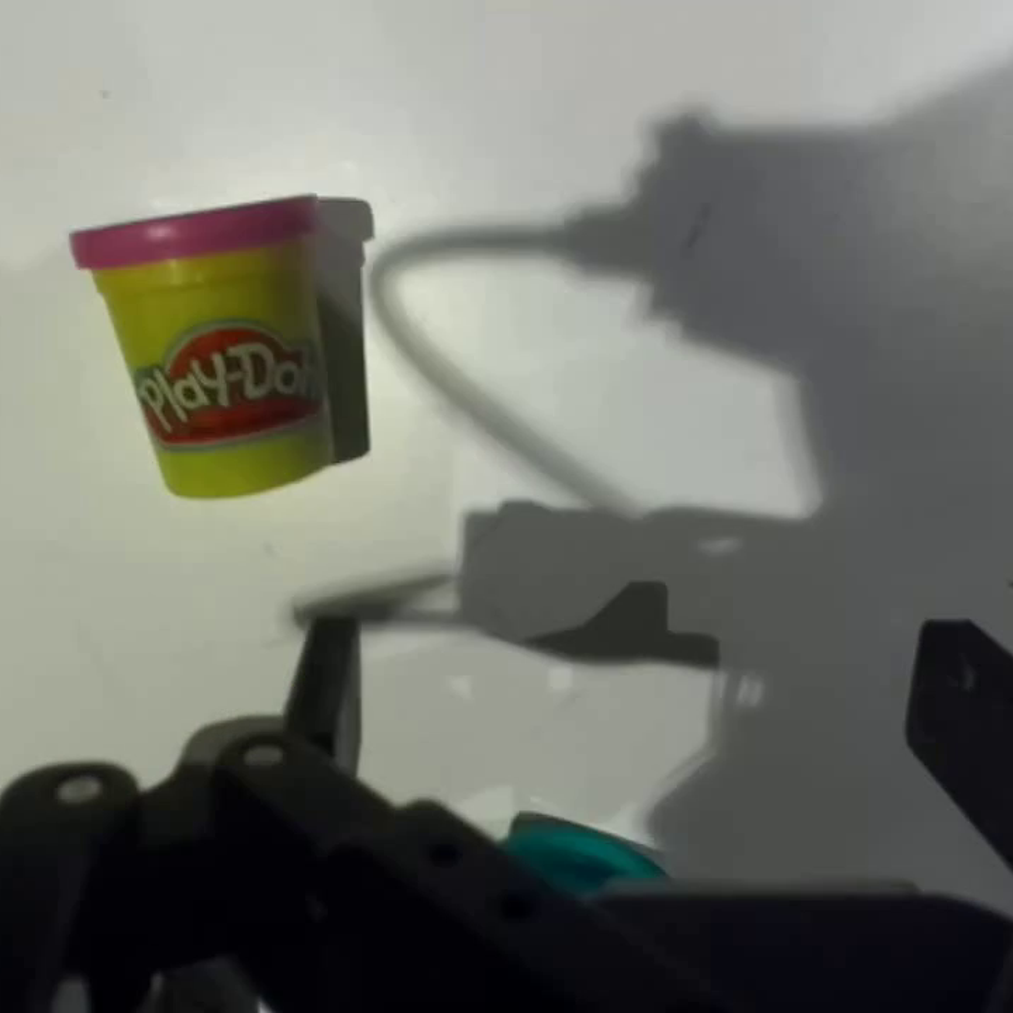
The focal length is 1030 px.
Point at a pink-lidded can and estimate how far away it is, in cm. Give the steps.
Pixel: (228, 367)
Opposite edges: (192, 214), (236, 494)
Span in pixels = sqrt((236 - 192)^2 + (494 - 214)^2) = 283 px
Actual span ≈ 5.4 cm
Distance = focal length * actual span / span in pixels = 1030 * 5.4 / 283 = 19.7 cm
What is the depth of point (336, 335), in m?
0.24
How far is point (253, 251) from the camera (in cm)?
19.4
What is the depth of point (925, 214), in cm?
22.0
